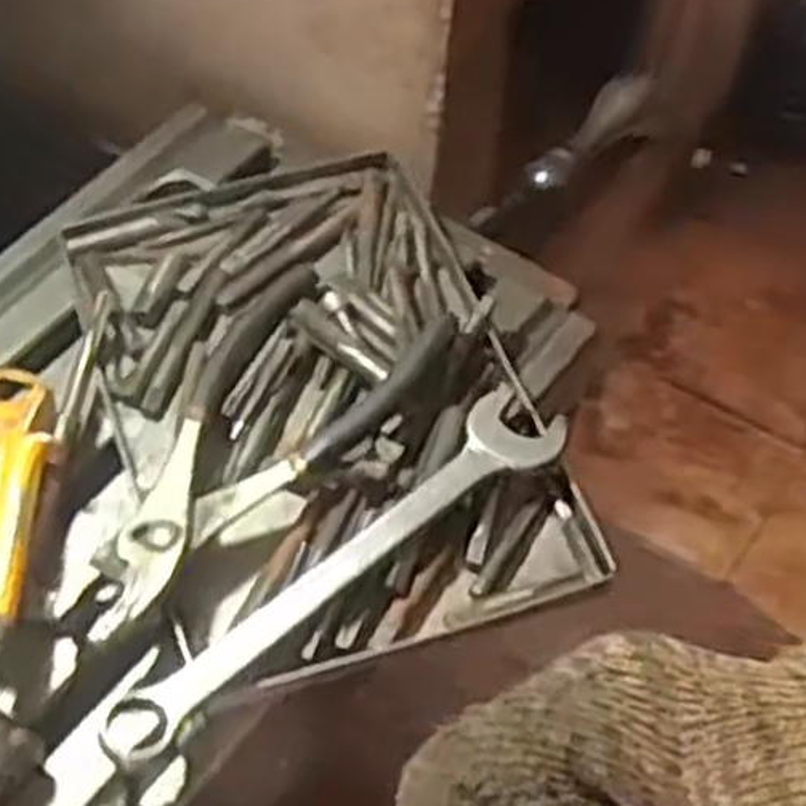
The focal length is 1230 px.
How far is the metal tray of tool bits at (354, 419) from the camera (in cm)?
52.5
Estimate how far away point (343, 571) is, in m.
0.456
